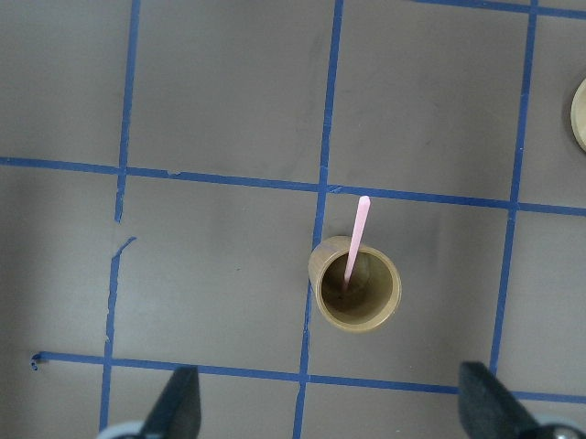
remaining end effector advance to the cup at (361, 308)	293mm
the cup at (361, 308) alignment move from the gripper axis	Right 59mm, then down 66mm
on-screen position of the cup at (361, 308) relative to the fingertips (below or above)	Above
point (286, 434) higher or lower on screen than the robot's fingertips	Lower
